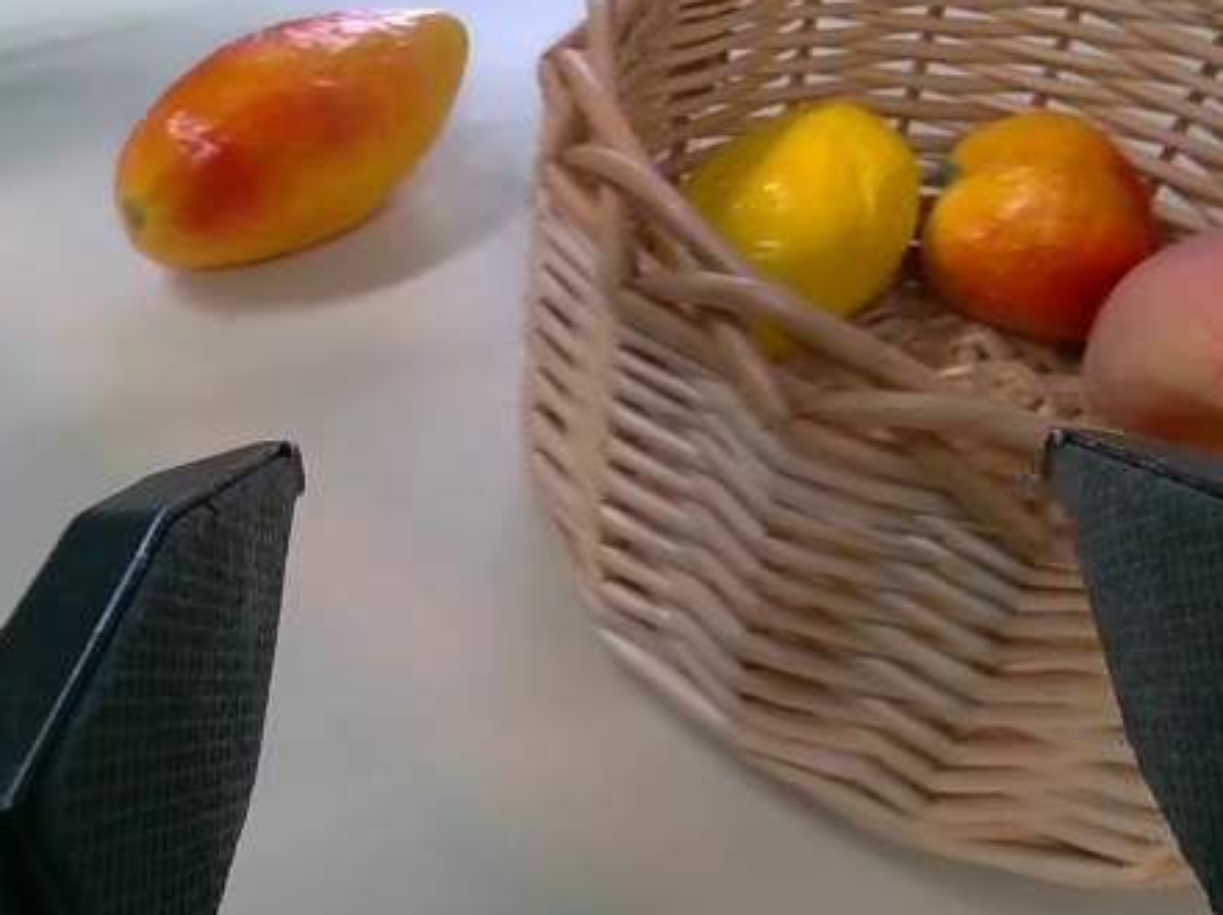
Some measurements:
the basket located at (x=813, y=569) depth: 15.8 centimeters
